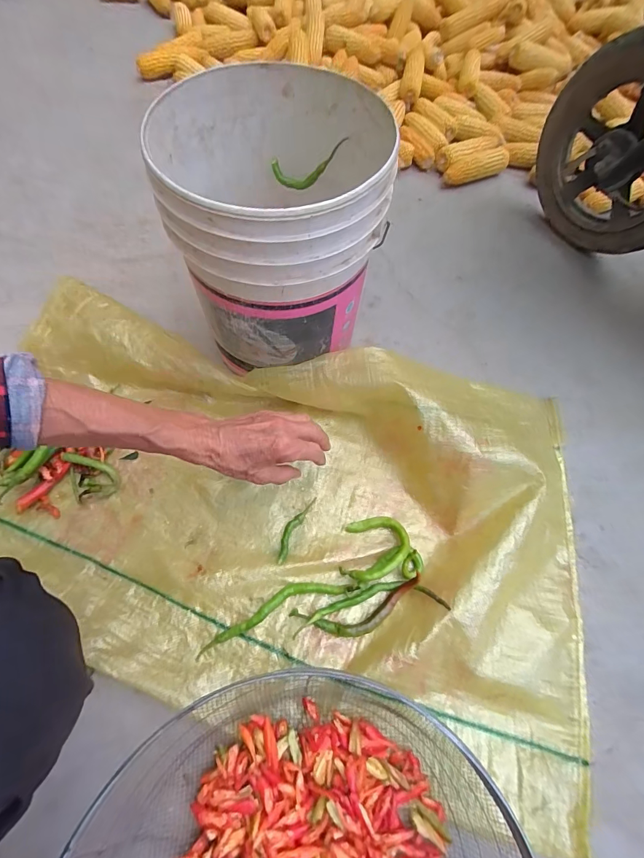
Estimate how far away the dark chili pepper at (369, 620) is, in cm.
52.4
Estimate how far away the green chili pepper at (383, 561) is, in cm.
55.8
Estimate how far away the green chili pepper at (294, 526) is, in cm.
57.5
